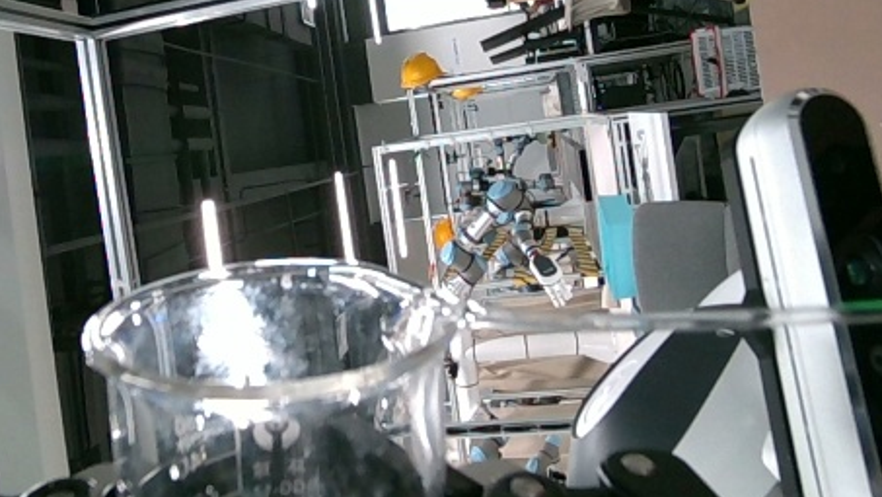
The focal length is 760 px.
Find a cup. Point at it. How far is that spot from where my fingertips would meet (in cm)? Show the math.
Where the fingertips would meet: at (313, 412), depth ≈ 16.4 cm
Cup: at (277, 386), depth ≈ 8.9 cm
Ahead = object depth − fingertip depth = 8.9 − 16.4 = -7.5 cm
Right of the fingertips ≈ 0.1 cm
Down from the fingertips ≈ -3.0 cm
Distance = √(ahead² + right² + down²) = √((-7.5)² + 0.1² + (-3.0)²) = 8.1 cm
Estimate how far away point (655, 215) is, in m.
2.132
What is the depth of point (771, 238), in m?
0.190
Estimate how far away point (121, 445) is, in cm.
9.7
